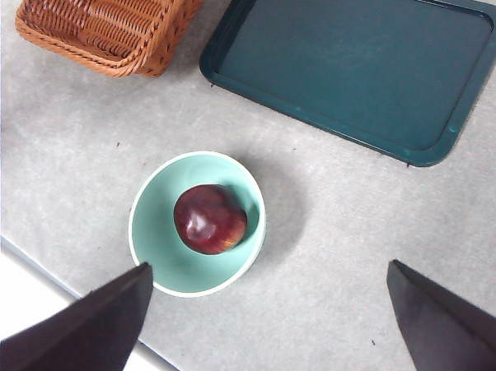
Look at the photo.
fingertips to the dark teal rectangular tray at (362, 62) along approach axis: 0.273 m
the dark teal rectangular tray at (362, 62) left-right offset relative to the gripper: 0.089 m to the right
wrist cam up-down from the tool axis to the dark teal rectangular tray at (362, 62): 0.052 m up
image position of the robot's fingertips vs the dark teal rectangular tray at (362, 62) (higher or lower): lower
